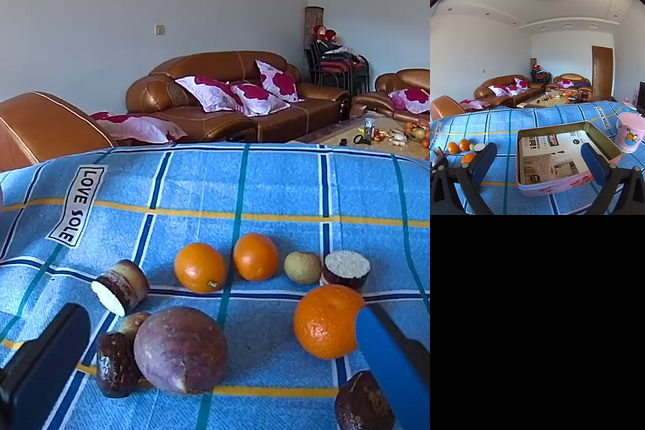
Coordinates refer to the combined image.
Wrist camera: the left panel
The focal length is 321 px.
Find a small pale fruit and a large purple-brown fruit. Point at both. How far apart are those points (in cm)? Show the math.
Small pale fruit: pixel (303, 266), depth ≈ 22.4 cm
Large purple-brown fruit: pixel (180, 351), depth ≈ 14.0 cm
Difference across the image ≈ 8.2 cm
Depth difference = 22.4 - 14.0 = 8.4 cm
Total distance = √(difference across the image² + depth difference²) = √(8.2² + 8.4²) = 11.7 cm
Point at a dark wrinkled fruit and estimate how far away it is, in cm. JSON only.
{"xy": [363, 410], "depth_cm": 11.4}
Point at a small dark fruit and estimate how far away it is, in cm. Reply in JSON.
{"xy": [116, 365], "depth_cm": 14.4}
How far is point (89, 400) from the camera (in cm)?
14.9
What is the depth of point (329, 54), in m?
3.309
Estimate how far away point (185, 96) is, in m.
2.183
